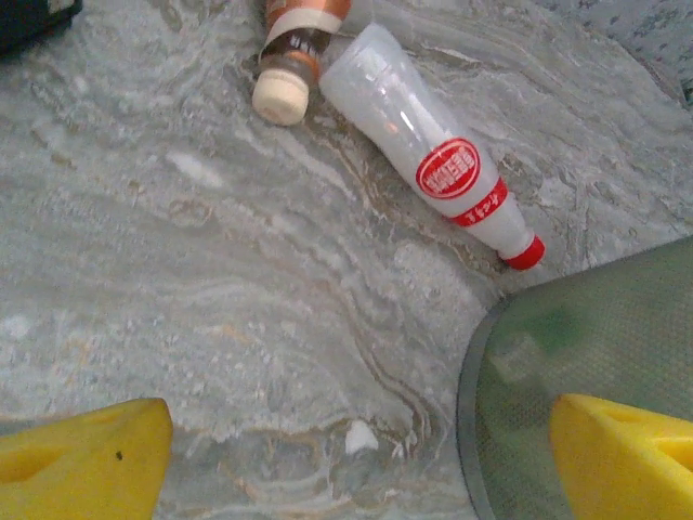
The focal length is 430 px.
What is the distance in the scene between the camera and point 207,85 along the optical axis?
25.6 centimetres

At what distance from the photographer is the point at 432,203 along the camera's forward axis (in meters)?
0.294

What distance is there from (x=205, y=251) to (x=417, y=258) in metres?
0.143

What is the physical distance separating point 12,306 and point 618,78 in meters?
0.635

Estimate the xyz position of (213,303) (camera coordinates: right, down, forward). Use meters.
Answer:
(-0.073, 0.023, 0.226)

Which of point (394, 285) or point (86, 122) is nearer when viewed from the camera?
point (86, 122)

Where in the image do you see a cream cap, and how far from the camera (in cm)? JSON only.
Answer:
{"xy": [282, 99], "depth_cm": 24.6}

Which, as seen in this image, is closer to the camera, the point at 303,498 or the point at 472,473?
the point at 303,498

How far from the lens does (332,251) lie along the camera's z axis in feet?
0.879

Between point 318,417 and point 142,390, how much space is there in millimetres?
93

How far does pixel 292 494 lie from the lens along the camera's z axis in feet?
0.721

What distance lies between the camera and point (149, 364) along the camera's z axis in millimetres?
204

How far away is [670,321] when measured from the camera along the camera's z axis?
0.180m

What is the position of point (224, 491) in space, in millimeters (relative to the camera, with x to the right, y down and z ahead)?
(-62, 112, 205)

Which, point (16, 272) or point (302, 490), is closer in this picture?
point (16, 272)

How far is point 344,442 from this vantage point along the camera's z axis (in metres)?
0.240

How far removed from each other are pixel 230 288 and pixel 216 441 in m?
0.078

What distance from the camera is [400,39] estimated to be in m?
0.349
